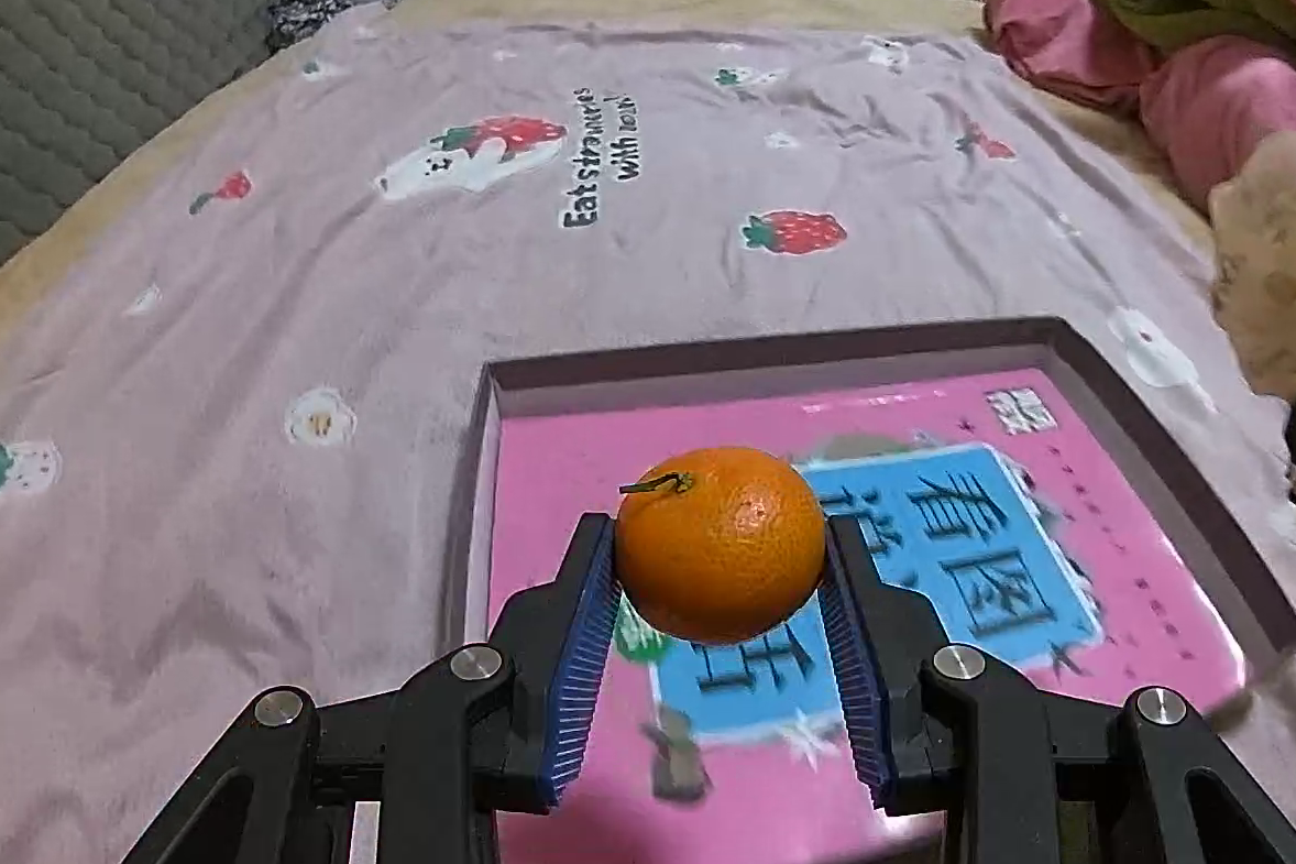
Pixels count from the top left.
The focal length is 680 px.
To fit around the orange, the fingers should spread 3.5 centimeters.
The range from the camera to the orange is 10.3 centimeters.
The distance from the orange seen at (721, 544) to the lilac strawberry-print bedspread seen at (195, 494) is 27.6 centimeters.
